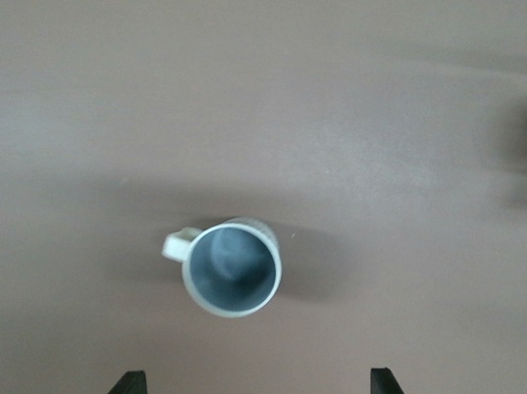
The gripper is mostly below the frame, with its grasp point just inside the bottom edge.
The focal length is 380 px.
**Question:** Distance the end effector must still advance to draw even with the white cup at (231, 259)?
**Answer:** roughly 24.7 cm

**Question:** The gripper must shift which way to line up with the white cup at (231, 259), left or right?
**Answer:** left

